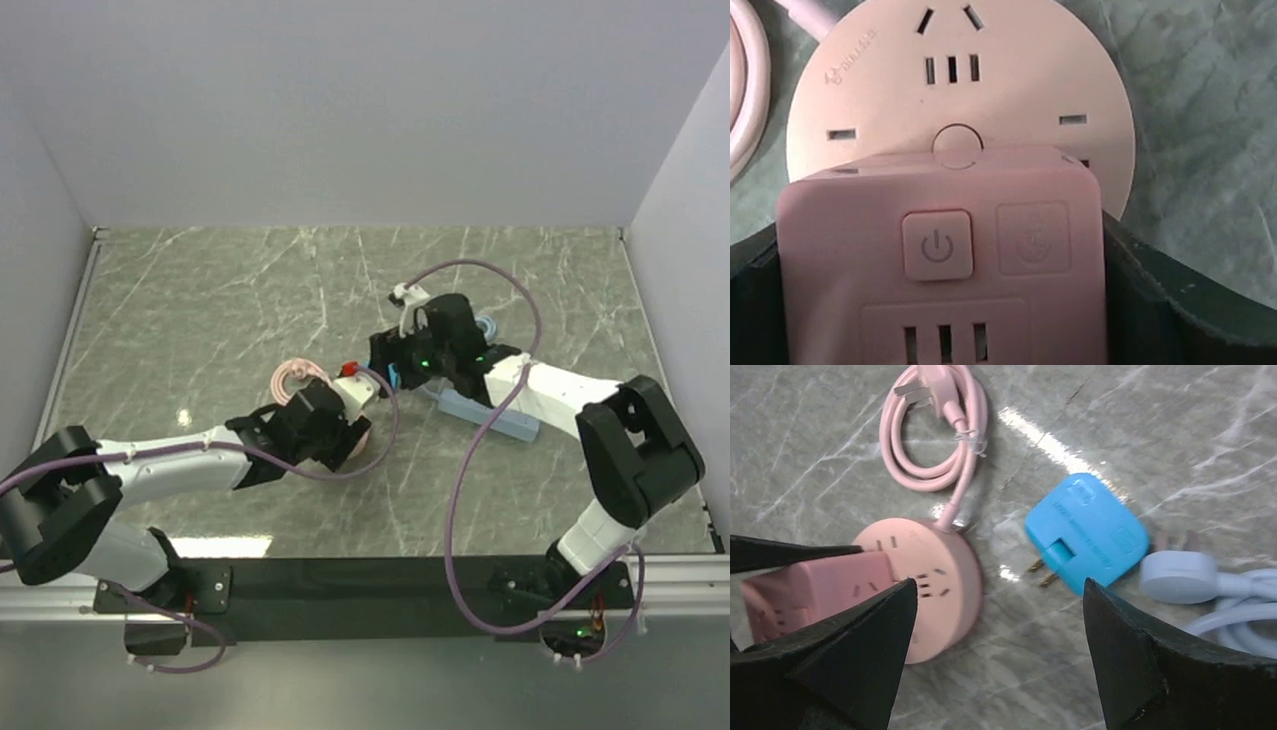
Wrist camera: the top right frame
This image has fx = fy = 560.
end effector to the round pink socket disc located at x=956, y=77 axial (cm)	3.4
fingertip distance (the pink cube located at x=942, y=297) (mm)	51
